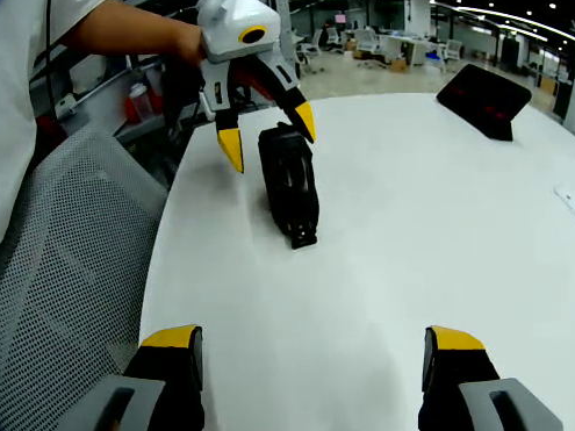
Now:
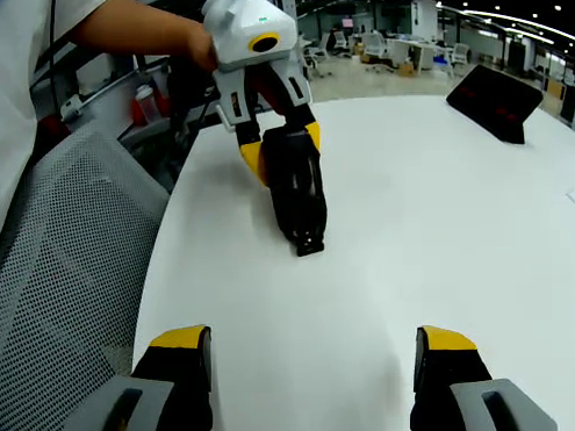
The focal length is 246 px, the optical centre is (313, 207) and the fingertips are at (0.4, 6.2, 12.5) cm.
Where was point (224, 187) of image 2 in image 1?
[221, 185]
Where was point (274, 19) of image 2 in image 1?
[262, 13]
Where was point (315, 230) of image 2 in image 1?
[308, 224]
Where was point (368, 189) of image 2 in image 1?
[360, 186]
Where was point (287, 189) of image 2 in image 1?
[283, 187]
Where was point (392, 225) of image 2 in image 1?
[381, 221]
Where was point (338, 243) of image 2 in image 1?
[330, 237]
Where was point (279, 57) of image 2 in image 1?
[266, 49]
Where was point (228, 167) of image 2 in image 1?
[225, 166]
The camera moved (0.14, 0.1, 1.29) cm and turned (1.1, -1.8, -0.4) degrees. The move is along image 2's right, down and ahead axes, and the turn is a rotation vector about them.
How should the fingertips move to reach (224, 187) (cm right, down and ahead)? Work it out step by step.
In image 1: (221, 185)
Lens distortion: small
With the camera's turn undone = (221, 185) rotated by (-1.1, 1.8, 0.4) degrees = (230, 189)
Disparity in x = 230 − 224 = 6 px, too small to triangulate
Depth by eye ≈ 29.6 cm
Right of the camera ≈ -11.2 cm
Down from the camera ≈ -2.5 cm
Offset = (right, down, depth) − fingertips = (-11.2, -2.5, 29.6) − (0.4, 6.2, 12.5) = (-11.6, -8.7, 17.1) cm
Is that point where the fingertips would close? no
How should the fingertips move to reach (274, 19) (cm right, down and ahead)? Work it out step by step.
In image 1: (262, 13)
Lens distortion: too large to triangulate
Depth by eye ≈ 16.3 cm
Right of the camera ≈ -3.3 cm
Down from the camera ≈ -16.0 cm
Offset = (right, down, depth) − fingertips = (-3.3, -16.0, 16.3) − (0.4, 6.2, 12.5) = (-3.7, -22.2, 3.8) cm
Is that point where the fingertips would close? no
